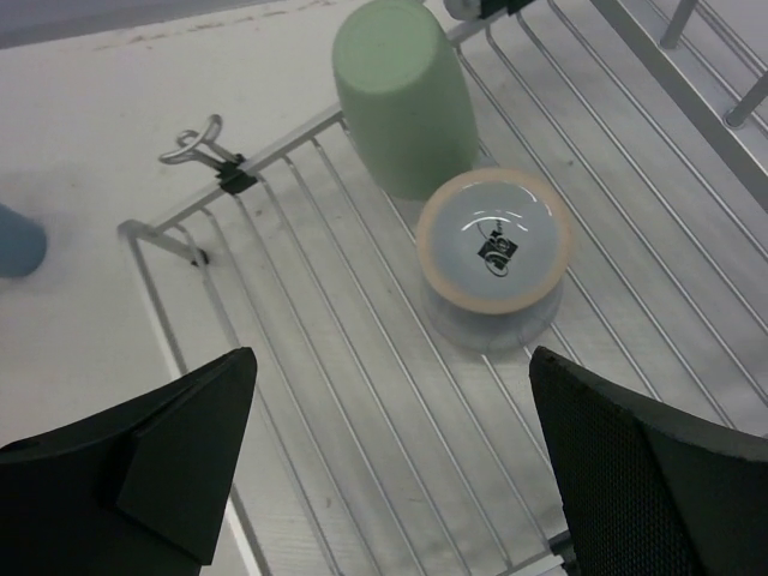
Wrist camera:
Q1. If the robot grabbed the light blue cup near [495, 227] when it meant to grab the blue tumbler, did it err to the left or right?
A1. right

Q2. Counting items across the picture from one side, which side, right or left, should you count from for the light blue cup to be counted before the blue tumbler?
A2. right

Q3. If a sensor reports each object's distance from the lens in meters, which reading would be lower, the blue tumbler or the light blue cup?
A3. the light blue cup

